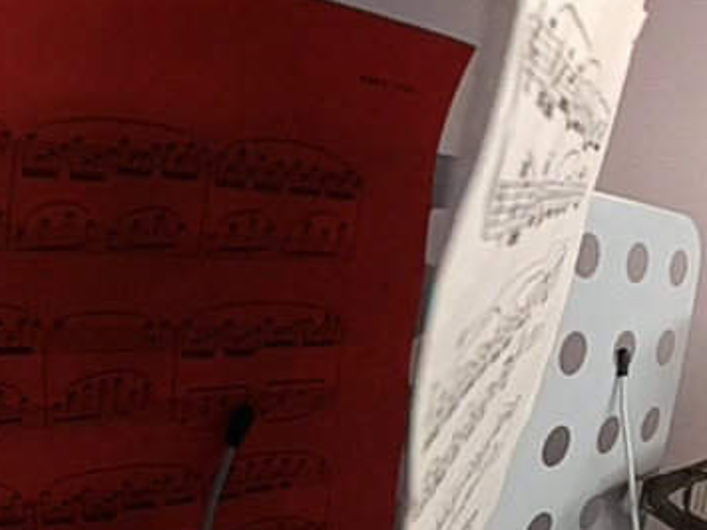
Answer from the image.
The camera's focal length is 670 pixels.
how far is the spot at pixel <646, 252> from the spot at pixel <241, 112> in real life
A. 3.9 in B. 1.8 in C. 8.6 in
C
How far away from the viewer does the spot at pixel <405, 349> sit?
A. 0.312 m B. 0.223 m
B
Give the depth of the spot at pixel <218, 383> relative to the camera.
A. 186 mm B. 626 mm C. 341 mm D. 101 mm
A
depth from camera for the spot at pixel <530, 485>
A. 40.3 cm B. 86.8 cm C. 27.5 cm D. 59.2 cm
C
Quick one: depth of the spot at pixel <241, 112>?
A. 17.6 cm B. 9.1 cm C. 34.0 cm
A
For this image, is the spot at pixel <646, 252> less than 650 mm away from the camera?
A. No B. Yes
B
